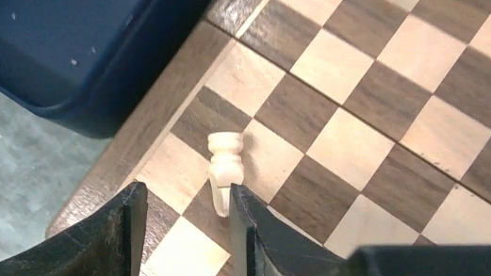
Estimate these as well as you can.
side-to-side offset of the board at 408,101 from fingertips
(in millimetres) 102 millimetres right
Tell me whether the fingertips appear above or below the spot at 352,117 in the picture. below
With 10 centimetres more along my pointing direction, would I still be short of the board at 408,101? nope
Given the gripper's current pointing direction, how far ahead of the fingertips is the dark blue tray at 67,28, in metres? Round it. 0.14 metres
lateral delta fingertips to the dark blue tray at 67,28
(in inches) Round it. 3 inches left
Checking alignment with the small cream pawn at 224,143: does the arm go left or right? right
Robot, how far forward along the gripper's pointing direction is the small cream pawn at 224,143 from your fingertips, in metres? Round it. 0.04 metres
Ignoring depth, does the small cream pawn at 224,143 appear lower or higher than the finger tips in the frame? higher
